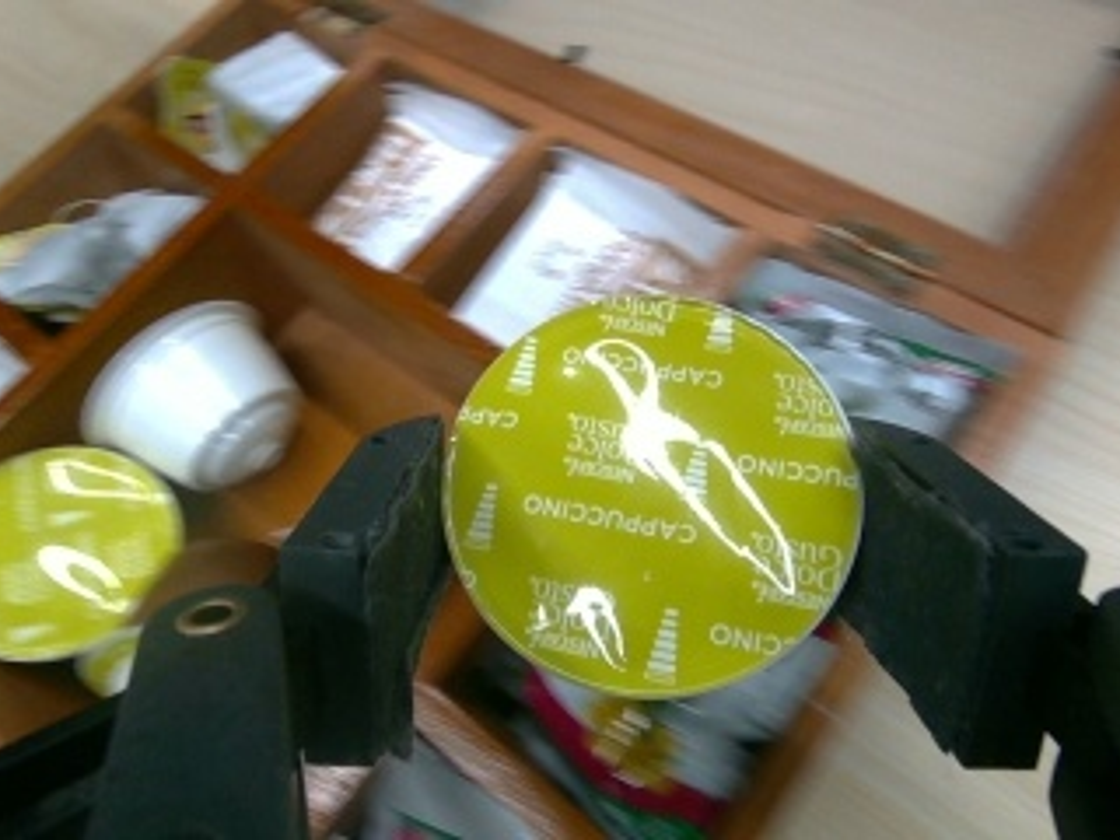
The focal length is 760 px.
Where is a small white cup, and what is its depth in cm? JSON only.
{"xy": [194, 393], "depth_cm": 18.9}
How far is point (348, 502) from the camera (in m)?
0.077
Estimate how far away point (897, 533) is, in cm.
8.4
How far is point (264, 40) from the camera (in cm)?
24.4
